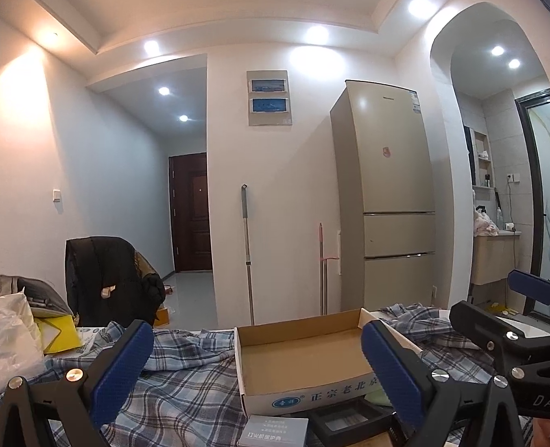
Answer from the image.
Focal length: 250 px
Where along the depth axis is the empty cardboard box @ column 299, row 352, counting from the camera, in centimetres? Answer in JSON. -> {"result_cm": 36.8}
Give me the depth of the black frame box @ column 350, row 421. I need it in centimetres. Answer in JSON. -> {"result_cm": 20.6}
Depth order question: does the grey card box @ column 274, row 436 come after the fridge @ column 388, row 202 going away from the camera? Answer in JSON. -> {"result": false}
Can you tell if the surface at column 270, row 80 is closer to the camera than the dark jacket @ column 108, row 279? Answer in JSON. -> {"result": false}
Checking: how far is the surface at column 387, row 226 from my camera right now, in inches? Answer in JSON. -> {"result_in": 52.6}
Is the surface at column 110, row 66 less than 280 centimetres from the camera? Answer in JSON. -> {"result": true}
